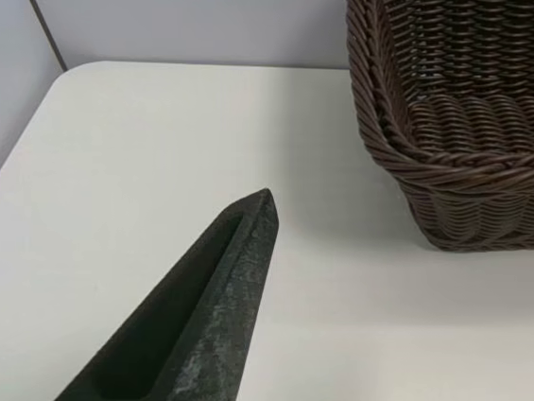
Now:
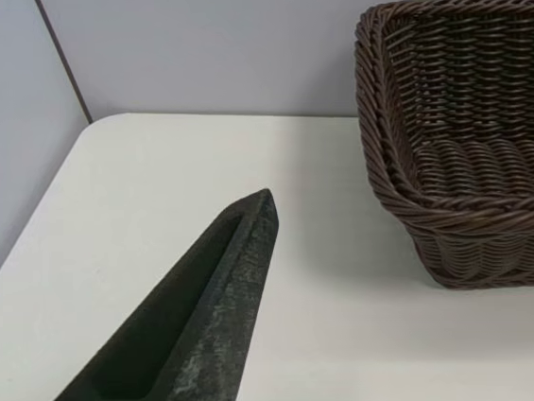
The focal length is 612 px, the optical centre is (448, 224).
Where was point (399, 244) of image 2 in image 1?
[392, 204]
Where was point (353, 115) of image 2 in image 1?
[344, 67]
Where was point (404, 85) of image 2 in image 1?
[399, 34]
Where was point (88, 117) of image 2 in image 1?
[61, 64]
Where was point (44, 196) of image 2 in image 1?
[15, 148]
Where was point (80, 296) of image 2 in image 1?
[53, 254]
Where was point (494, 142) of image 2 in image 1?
[494, 97]
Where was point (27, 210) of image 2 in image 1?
out of view
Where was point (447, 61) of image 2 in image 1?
[445, 10]
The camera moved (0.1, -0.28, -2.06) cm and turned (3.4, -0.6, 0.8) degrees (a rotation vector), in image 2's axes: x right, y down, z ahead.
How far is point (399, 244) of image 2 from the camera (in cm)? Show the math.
In image 1: (392, 204)
Lens distortion: small
Corrected for the turn = (392, 204) rotated by (-3.4, 0.6, -0.8) degrees = (398, 241)
Disparity in y = 241 - 244 = -3 px, too small to triangulate
Depth by eye ~ 39.7 cm
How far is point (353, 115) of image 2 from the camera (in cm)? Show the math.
In image 1: (344, 67)
Lens distortion: small
Corrected for the turn = (344, 67) rotated by (-3.4, 0.6, -0.8) degrees = (350, 107)
Disparity in y = 107 - 115 = -8 px, too small to triangulate
Depth by eye ~ 49.1 cm
